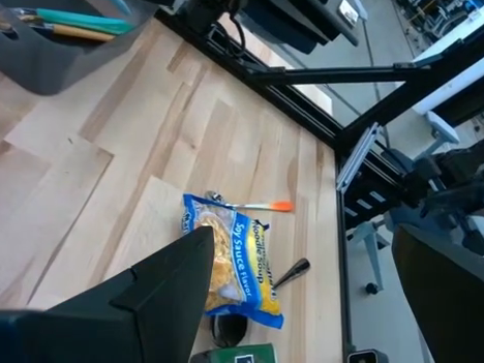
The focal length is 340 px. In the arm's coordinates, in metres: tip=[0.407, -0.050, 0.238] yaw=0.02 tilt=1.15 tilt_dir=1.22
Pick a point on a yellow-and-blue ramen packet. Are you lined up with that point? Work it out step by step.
Yellow-and-blue ramen packet: at (242, 294)
Going straight down, the gripper lands at: (84, 358)
Offset right in the image ~ 0.114 m
Offset up in the image ~ 0.065 m
Image right, in the arm's axes = (cos(yaw), sin(yaw)) = (cos(0.02), sin(0.02)) = (1.000, 0.020)
Image up, in the arm's axes = (-sin(yaw), cos(yaw)) = (-0.020, 1.000)
Move = offset right * image right + offset up * image up = 0.114 * (1.000, 0.020) + 0.065 * (-0.020, 1.000) = (0.113, 0.067) m
New position = tip + move = (0.407, -0.050) + (0.113, 0.067) = (0.520, 0.017) m
Length of the move = sqrt(0.113**2 + 0.067**2) = 0.131 m
Lined up (within 0.02 m)? 0.131 >= 0.02, so no
